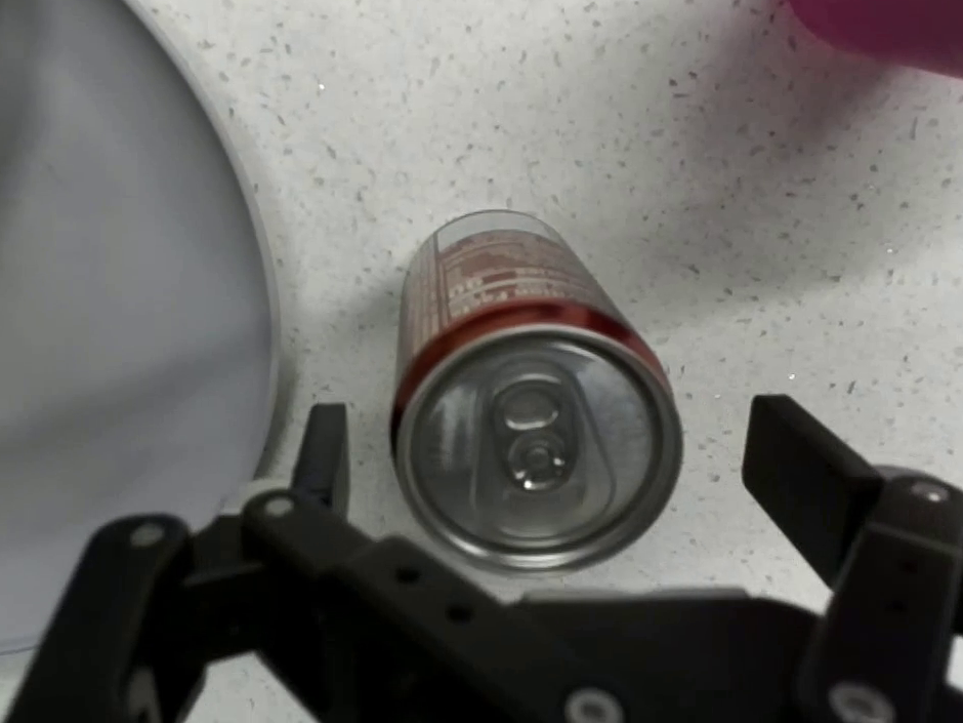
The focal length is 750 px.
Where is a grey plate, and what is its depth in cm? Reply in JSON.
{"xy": [11, 350], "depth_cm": 24.4}
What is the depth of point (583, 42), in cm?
21.1
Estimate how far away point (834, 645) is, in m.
0.07
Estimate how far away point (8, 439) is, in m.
0.26
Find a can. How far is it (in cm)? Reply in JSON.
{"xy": [535, 413], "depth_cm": 13.8}
